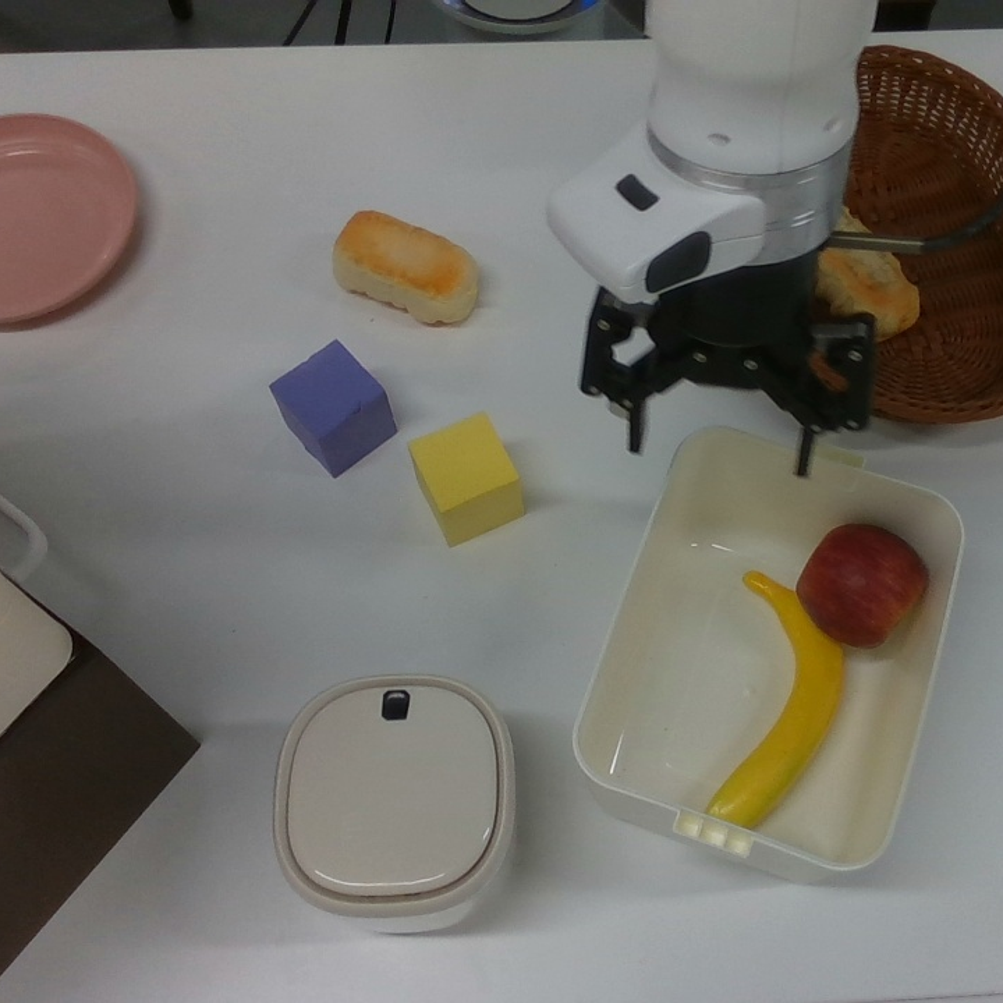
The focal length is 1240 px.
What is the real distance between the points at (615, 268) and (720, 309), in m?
0.078
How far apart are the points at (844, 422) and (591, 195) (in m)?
0.195
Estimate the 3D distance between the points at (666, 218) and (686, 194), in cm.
1.3
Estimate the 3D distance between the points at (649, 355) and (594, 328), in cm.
4.1
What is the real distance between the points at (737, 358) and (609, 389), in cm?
7.7
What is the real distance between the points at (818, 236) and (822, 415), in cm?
12.8
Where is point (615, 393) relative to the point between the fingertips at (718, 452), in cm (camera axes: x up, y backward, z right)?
3.0, 3.0, -5.7
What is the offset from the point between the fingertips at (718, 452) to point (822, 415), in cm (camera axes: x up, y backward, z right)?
1.7, 5.1, 4.9
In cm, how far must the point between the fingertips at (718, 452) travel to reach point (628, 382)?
7.3
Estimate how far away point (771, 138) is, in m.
0.481
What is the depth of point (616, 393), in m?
0.657
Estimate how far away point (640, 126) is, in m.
0.526
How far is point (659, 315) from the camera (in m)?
0.605
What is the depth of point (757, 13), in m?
0.438
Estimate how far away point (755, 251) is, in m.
0.518
